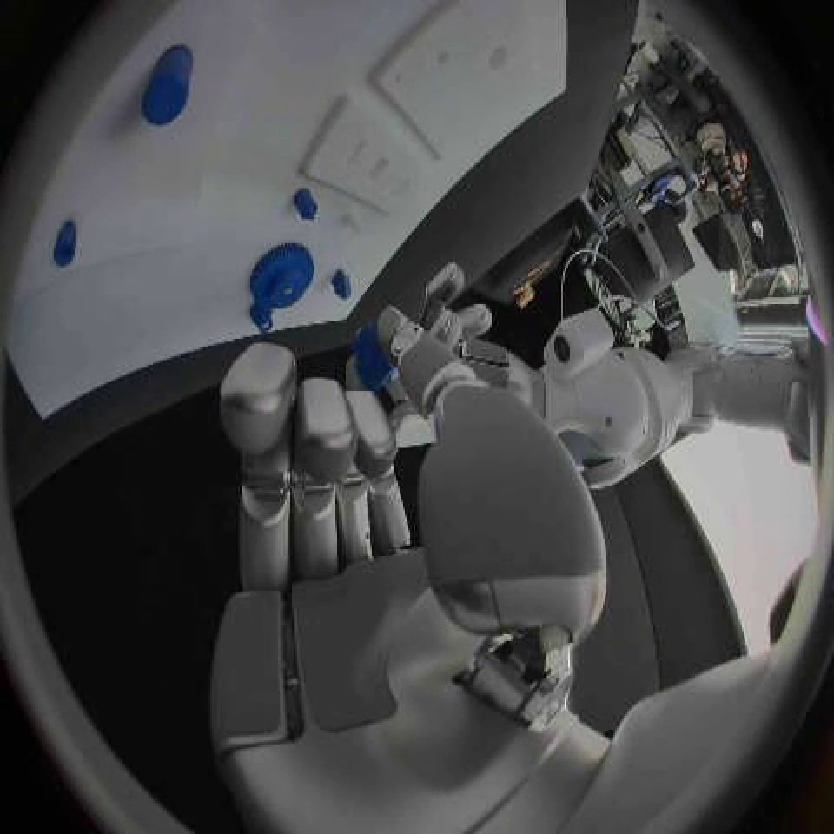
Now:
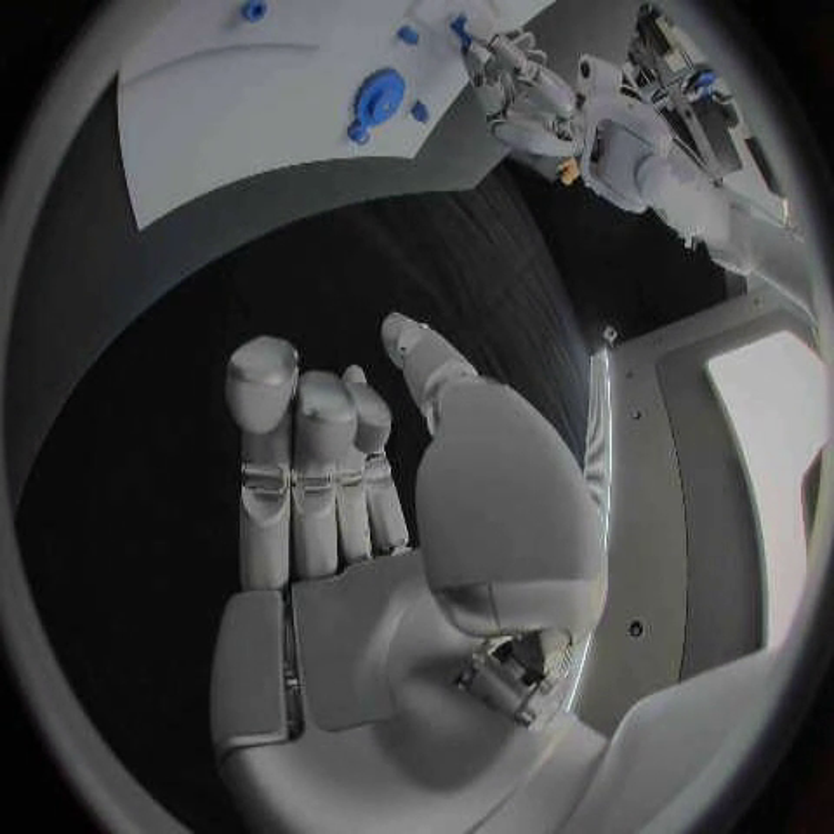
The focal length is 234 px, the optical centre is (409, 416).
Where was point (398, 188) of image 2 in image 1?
[333, 343]
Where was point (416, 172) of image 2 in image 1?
[352, 328]
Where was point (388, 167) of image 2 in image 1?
[315, 330]
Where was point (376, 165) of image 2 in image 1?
[299, 331]
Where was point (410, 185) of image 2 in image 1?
[348, 338]
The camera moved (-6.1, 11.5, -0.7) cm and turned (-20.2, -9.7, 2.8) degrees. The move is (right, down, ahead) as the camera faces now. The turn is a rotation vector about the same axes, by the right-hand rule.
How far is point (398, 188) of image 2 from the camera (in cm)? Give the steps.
In image 1: (333, 343)
Lens distortion: too large to triangulate
Depth by eye ≈ 37.6 cm
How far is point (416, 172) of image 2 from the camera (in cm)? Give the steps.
In image 1: (352, 328)
Lens distortion: too large to triangulate
Depth by eye ≈ 35.9 cm
